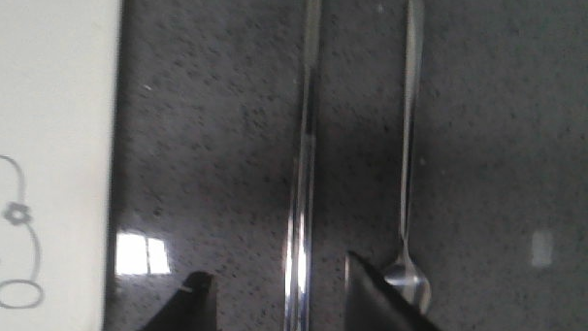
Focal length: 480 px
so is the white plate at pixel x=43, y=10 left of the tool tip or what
yes

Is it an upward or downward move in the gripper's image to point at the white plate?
up

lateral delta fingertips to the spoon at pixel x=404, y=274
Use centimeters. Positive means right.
6.4

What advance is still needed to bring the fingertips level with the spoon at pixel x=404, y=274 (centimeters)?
12.1

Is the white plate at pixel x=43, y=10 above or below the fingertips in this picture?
above

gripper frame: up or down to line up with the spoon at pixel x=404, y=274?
down

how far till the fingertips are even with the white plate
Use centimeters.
13.1

